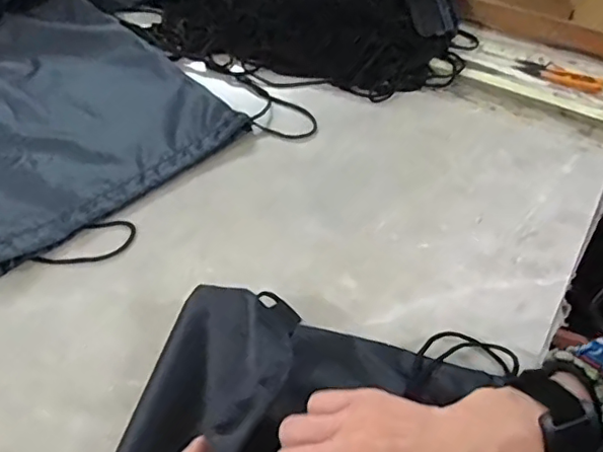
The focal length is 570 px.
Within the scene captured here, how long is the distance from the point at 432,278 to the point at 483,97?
0.254 metres

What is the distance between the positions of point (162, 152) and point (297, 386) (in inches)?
11.24

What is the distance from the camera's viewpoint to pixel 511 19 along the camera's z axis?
659 millimetres

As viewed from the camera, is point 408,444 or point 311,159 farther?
point 311,159

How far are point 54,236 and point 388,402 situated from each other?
0.345 meters

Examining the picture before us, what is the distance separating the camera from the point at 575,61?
0.638 meters

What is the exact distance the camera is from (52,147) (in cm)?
61.2

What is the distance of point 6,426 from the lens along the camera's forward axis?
0.423 metres

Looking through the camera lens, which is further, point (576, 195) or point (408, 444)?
point (576, 195)

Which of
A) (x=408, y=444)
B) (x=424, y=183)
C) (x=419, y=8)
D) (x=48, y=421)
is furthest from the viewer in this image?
(x=419, y=8)

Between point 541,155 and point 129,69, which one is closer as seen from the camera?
point 541,155

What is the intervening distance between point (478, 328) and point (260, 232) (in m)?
0.206

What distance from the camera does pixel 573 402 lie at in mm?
313

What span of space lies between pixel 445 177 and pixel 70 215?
35.3 cm

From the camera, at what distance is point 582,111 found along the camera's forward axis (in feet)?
1.946

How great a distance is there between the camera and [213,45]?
0.704 metres

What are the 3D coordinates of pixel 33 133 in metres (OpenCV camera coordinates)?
(-0.280, -0.097, 0.629)

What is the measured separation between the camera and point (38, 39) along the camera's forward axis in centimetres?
72.8

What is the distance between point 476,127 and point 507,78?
8.6cm

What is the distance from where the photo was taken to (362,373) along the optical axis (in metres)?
0.424

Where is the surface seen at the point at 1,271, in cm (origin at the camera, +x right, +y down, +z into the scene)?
(-25.4, 3.9, 50.7)

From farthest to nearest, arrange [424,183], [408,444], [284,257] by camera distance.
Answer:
[424,183], [284,257], [408,444]

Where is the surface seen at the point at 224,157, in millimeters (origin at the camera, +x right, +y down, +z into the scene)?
(-76, -68, 584)
